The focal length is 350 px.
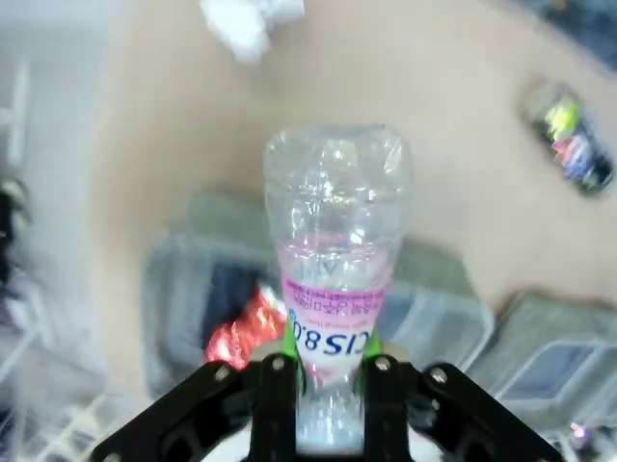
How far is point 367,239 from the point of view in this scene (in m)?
0.104

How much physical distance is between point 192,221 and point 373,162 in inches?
6.80

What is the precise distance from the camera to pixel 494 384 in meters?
0.330

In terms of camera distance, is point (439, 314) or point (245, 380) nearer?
point (245, 380)

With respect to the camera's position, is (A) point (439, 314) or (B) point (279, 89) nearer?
(B) point (279, 89)

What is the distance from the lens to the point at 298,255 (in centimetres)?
10.6

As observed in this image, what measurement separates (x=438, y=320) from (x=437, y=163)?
15.9 centimetres

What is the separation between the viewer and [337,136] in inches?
4.18

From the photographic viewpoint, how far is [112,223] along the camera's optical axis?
0.310 m

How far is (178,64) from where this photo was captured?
0.247 m

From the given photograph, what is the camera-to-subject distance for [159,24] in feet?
0.760

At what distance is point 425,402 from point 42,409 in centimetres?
298.1

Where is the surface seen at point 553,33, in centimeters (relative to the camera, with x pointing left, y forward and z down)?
(-22.0, 22.6, -18.6)

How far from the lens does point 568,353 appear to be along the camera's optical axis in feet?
1.333

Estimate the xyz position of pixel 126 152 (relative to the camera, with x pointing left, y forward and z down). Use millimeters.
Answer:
(167, 279, -75)

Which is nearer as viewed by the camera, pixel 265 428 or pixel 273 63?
pixel 265 428

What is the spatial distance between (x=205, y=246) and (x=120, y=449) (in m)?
0.164

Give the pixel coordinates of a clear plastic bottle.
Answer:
(337, 241)

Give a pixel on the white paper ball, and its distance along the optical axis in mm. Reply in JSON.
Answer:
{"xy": [246, 24], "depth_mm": 200}
